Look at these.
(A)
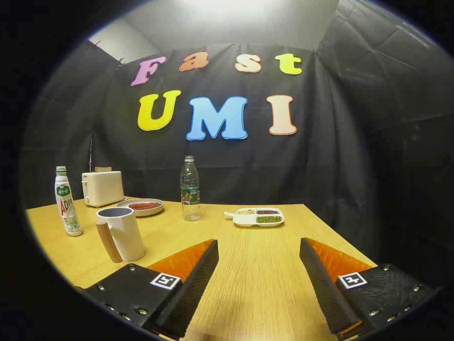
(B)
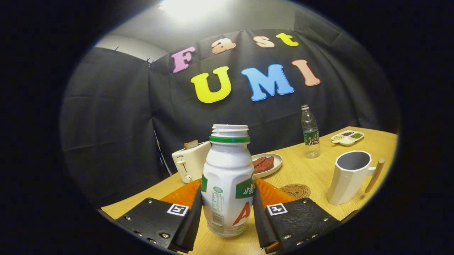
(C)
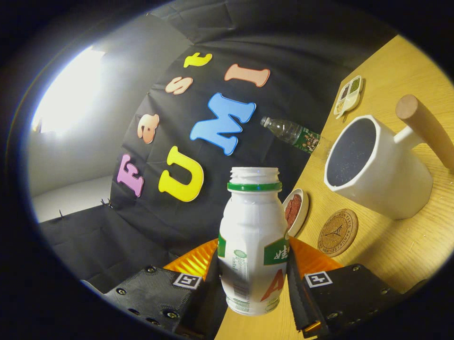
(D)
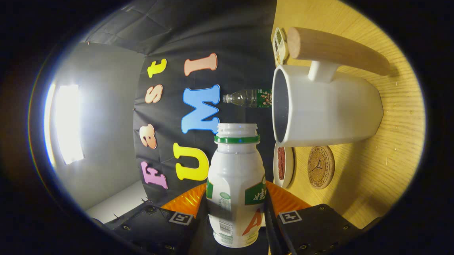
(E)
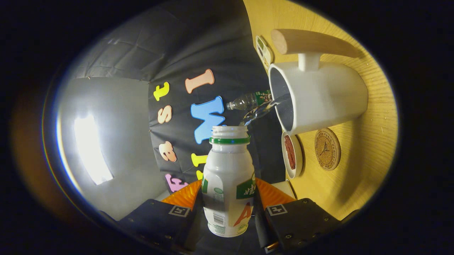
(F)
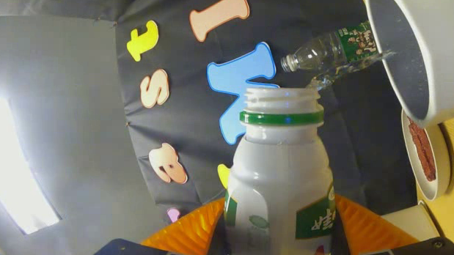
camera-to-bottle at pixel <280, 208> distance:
9.4 cm
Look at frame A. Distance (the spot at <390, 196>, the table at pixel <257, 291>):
68.5 cm
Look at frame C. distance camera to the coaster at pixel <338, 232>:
14.7 cm
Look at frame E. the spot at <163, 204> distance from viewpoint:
6.2 cm
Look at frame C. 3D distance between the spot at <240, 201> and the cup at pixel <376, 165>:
8.8 cm
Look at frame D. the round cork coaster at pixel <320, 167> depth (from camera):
14.0 cm
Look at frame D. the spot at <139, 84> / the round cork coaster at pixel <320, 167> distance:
152.0 cm
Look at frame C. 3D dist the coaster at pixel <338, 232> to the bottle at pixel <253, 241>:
14.4 cm
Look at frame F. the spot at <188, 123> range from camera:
106.8 cm
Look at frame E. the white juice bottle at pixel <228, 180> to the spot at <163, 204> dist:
6.0 cm
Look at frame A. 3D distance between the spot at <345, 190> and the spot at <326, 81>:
75.0 cm
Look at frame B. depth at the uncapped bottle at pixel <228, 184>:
8.9 cm
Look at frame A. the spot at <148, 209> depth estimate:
56.4 cm
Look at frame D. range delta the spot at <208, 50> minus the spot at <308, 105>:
75.1 cm
